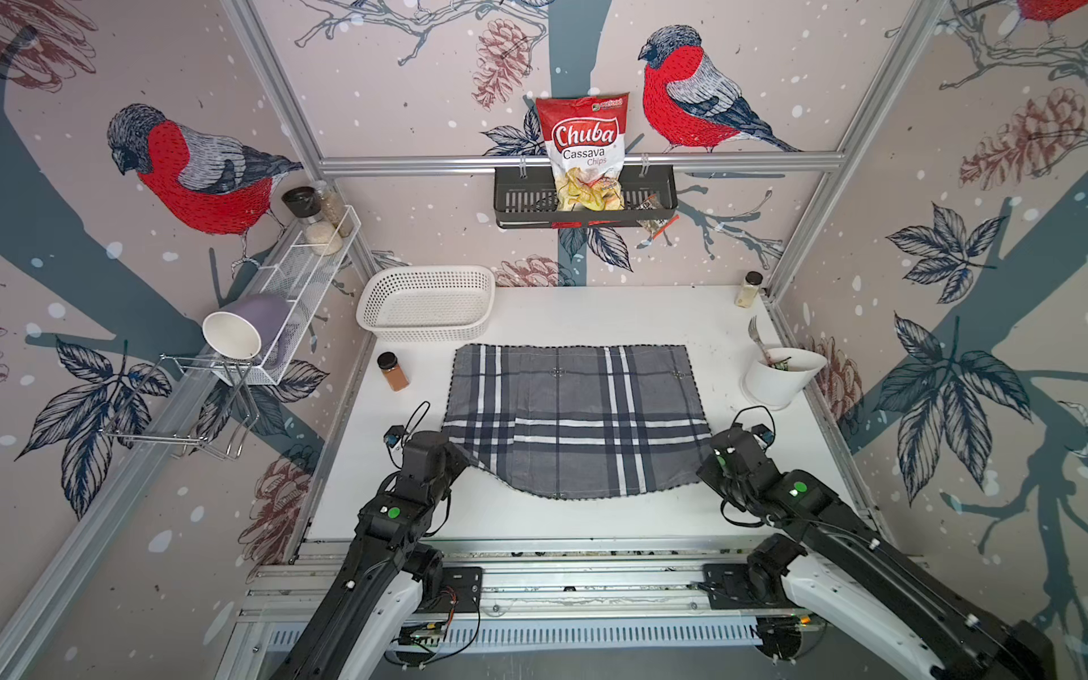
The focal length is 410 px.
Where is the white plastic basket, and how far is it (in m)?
(399, 303), 1.221 m
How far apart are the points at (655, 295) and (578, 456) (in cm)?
54.7
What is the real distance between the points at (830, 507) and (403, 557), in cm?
56.7
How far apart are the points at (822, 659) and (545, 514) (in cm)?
51.6
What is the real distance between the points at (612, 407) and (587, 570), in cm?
34.7
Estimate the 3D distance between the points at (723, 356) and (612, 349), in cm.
29.4
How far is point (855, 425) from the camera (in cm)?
94.9
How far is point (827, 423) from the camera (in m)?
1.009
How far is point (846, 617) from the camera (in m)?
0.550
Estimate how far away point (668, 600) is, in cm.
73.7
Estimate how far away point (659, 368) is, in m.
1.059
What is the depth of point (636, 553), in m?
0.809
